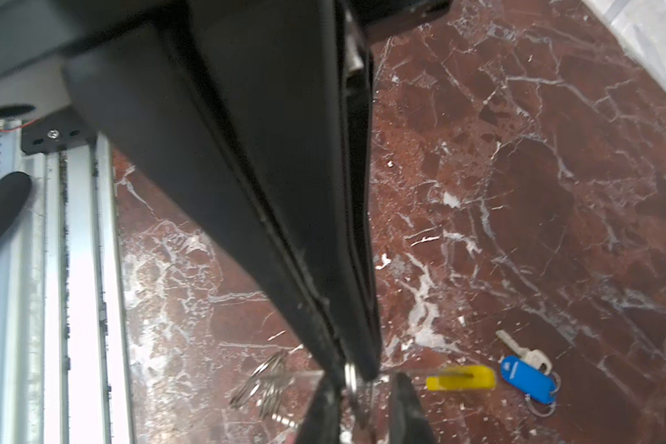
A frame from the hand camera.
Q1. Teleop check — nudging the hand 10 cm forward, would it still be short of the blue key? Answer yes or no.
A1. Yes.

